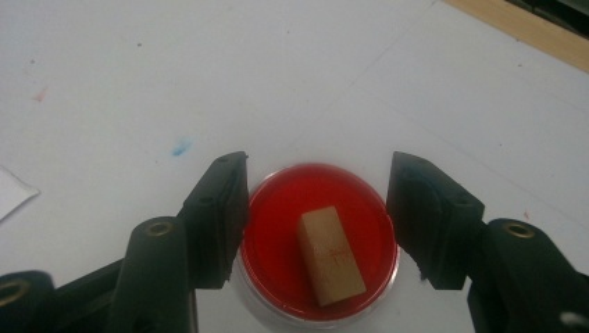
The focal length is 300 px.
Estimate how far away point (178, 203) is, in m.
0.16
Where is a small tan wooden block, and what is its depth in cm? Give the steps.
Pixel: (329, 261)
Endpoints: (314, 211), (343, 298)
Span in pixels = sqrt((343 - 314)**2 + (298 - 211)**2) = 92 px
Physical span ~ 3.4 cm
Depth = focal length * physical span / span in pixels = 300 * 3.4 / 92 = 11.1 cm
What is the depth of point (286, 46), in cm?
22.8
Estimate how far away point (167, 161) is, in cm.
17.1
